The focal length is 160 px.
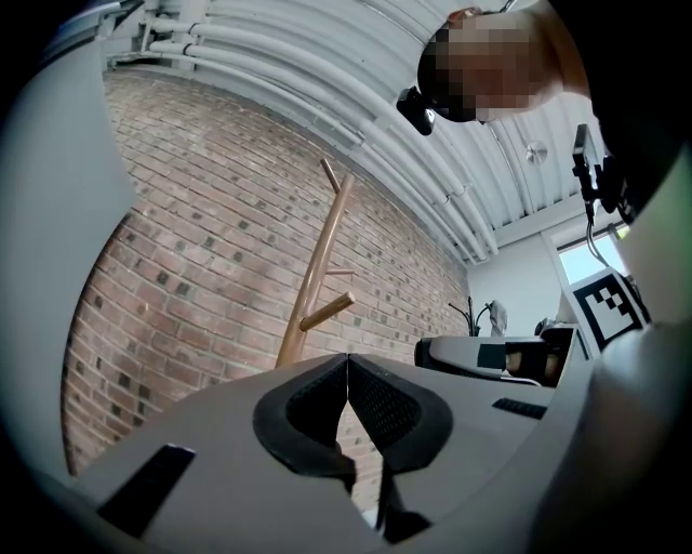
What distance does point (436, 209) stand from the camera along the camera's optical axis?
131.1cm

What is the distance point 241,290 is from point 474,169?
1992mm

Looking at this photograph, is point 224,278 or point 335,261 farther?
point 335,261

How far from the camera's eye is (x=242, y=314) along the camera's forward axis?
0.460m

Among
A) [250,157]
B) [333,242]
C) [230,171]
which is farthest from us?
[250,157]

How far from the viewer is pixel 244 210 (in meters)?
0.543

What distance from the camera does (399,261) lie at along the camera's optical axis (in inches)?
39.66

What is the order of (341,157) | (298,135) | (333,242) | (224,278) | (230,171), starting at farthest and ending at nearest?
(341,157), (298,135), (230,171), (224,278), (333,242)

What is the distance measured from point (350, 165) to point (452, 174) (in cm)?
74.9

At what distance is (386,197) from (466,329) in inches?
60.07

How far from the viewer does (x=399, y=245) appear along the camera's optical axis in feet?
3.481

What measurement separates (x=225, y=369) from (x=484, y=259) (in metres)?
2.384

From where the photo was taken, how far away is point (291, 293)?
1.871ft

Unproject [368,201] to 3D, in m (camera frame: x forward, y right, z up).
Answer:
(1.003, 0.148, 0.487)

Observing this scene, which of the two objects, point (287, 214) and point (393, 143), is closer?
point (287, 214)

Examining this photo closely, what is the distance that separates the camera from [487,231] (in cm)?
126.1

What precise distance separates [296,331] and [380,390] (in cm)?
17.2

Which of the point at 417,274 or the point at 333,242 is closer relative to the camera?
the point at 333,242

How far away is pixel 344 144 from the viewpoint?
1.011 meters

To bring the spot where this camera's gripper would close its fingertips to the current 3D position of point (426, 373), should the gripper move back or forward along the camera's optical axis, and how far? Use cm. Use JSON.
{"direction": "back", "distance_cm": 3.5}

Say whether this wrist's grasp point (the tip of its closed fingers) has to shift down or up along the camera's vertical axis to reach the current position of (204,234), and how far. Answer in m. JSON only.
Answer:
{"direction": "up", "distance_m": 0.196}

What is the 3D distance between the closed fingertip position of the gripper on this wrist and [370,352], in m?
0.660

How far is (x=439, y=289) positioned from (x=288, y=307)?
3.948 feet

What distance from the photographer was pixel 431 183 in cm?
105.0

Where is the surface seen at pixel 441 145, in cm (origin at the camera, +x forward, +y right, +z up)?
(105.8, 82.8, 112.9)

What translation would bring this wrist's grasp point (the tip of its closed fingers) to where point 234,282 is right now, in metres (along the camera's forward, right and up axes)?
(0.358, -0.368, 0.032)

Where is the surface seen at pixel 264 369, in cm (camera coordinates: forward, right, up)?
(44.7, -25.8, -29.6)
